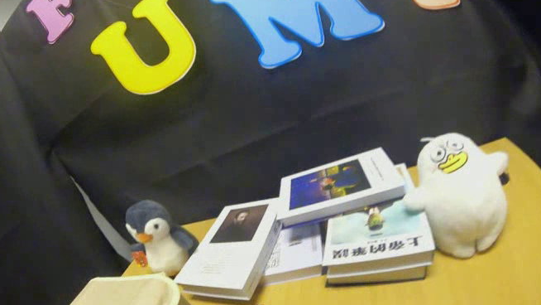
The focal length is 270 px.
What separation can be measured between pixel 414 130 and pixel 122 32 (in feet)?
2.920

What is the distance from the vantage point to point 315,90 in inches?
26.77

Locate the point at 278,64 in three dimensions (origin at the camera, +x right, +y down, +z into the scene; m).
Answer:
(0.034, -0.259, 0.670)

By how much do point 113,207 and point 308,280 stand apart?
940 millimetres

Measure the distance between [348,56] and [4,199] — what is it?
127.0 centimetres

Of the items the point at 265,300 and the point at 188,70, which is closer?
the point at 265,300

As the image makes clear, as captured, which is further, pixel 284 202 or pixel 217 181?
pixel 217 181

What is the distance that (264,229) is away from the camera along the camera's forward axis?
53.4cm

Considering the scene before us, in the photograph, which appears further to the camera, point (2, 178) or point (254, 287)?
point (2, 178)

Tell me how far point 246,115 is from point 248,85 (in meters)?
0.095

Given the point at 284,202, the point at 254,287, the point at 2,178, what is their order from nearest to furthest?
the point at 254,287 < the point at 284,202 < the point at 2,178

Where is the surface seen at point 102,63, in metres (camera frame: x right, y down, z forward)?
(-0.522, -0.379, 0.752)

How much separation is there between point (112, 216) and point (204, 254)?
2.521 ft

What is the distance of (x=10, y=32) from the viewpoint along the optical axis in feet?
2.398

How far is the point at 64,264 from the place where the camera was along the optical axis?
2.550 ft

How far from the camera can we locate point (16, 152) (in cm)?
76.8

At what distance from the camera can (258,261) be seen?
44.8 cm

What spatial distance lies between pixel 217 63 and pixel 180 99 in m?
0.171

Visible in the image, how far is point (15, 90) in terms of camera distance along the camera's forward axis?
2.684 ft

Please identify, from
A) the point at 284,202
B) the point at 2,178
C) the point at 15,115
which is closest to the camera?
the point at 284,202

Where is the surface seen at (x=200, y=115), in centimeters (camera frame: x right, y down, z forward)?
(-19.6, -12.7, 77.2)

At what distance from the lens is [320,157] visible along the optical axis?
75.2cm

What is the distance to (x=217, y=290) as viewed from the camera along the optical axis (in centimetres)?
40.4
